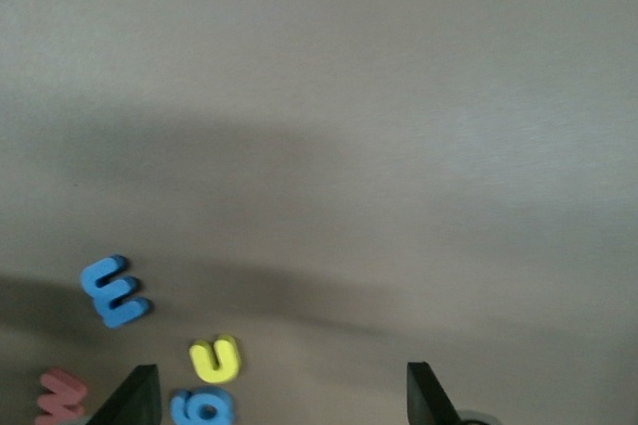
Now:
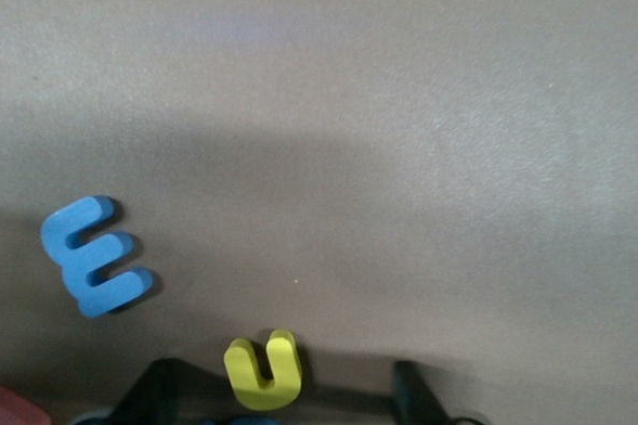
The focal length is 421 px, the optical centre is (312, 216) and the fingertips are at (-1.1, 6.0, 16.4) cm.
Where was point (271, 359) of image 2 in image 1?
[218, 352]
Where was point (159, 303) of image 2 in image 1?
[152, 318]
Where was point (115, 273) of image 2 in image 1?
[124, 301]
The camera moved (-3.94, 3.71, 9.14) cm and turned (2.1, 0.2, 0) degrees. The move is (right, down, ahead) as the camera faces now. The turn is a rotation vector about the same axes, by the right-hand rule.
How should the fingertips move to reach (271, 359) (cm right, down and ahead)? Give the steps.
In image 1: (218, 352)
Lens distortion: small
Corrected for the turn = (218, 352) rotated by (-2.1, -0.2, 0) degrees = (215, 369)
Shift in x = 215 - 271 = -56 px
Pixels from centre = 215 - 312 = -97 px
Depth = (focal length * move right - pixels from centre * move ahead) / shift = (421 * (-3.94) - (-97) * 9.14) / (-56) = (-1658.74 - (-886.58)) / (-56) = -772.16 / (-56) = 13.8 cm
Right of the camera = (x - centre x) * depth / focal length = (271 - 312) * 13.8 / 421 = -1.3 cm
Down from the camera = (y - centre y) * depth / focal length = (359 - 216) * 13.8 / 421 = 4.7 cm
From the fingertips = (right, down, depth) - fingertips = (-1.3, 4.7, 13.8) - (-1.1, 6.0, 16.4) = (-0.2, -1.3, -2.6) cm
Is that point where the fingertips would close? maybe
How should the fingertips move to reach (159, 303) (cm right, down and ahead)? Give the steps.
In image 1: (152, 318)
Lens distortion: small
Corrected for the turn = (152, 318) rotated by (-2.1, -0.2, 0) degrees = (149, 335)
Shift in y = 335 - 303 = 32 px
Pixels from centre = 335 - 216 = 119 px
Depth = (focal length * move down - pixels from centre * move ahead) / shift = (421 * 3.71 - 119 * 9.14) / 32 = (1561.91 - 1087.66) / 32 = 474.25 / 32 = 14.8 cm
Right of the camera = (x - centre x) * depth / focal length = (159 - 312) * 14.8 / 421 = -5.4 cm
Down from the camera = (y - centre y) * depth / focal length = (303 - 216) * 14.8 / 421 = 3.1 cm
From the fingertips = (right, down, depth) - fingertips = (-5.4, 3.1, 14.8) - (-1.1, 6.0, 16.4) = (-4.3, -2.9, -1.6) cm
Is that point where the fingertips would close? no
